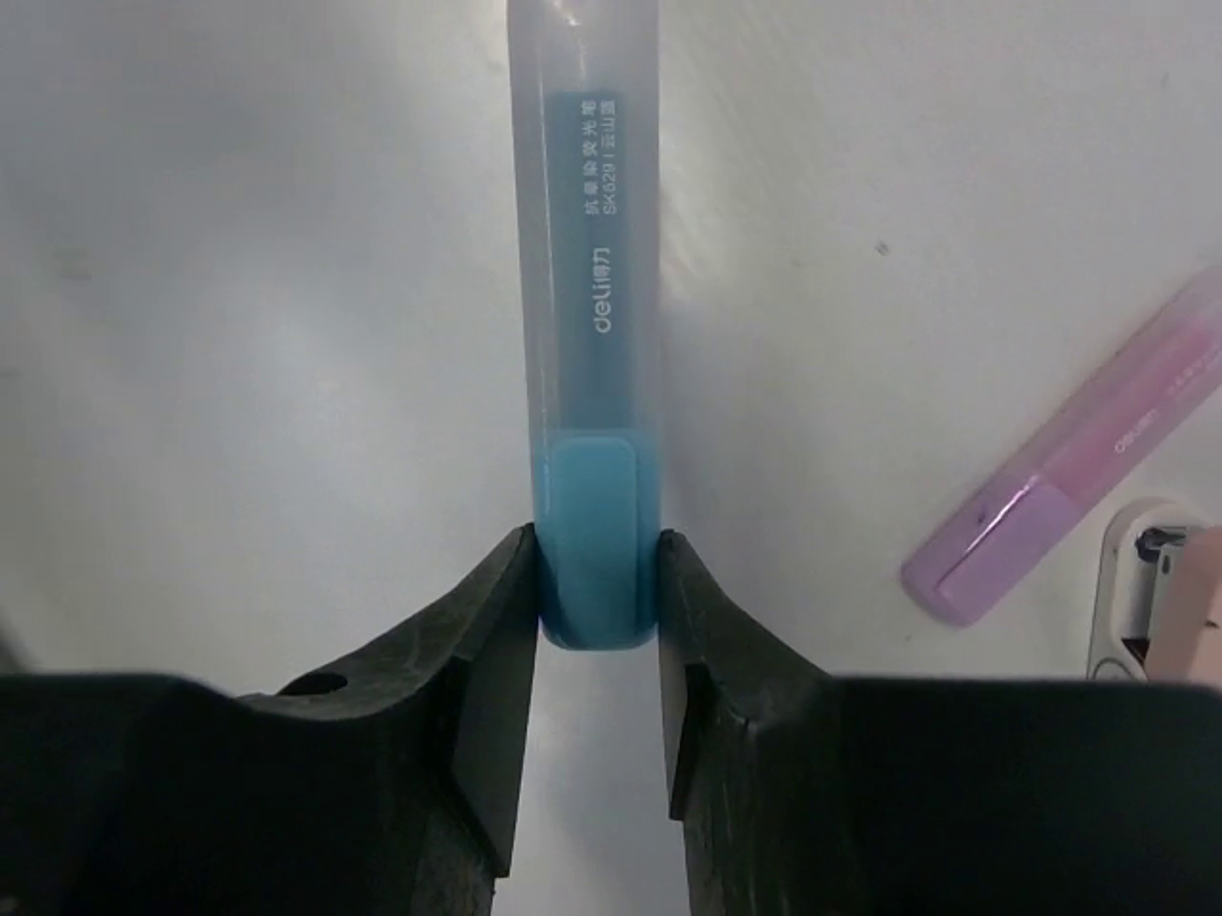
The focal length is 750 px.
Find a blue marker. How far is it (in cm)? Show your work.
Pixel: (585, 287)
Edges: (525, 325), (653, 325)
Span in the image = 653 - 525 = 128 px
True span ≈ 2.2 cm
Distance from the camera = focal length * true span / span in the image = 750 * 2.2 / 128 = 12.9 cm
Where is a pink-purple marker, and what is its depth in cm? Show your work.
Pixel: (1070, 478)
Edges: (1052, 417), (1116, 483)
Span in the image = sqrt((1116 - 1052)^2 + (483 - 417)^2) = 92 px
True span ≈ 2.3 cm
Distance from the camera = focal length * true span / span in the image = 750 * 2.3 / 92 = 18.7 cm
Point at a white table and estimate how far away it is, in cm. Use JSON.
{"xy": [230, 287], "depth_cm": 20.5}
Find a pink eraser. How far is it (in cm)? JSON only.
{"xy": [1156, 602], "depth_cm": 19.2}
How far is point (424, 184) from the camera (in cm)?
19.8
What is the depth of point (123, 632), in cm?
22.3
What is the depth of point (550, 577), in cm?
13.6
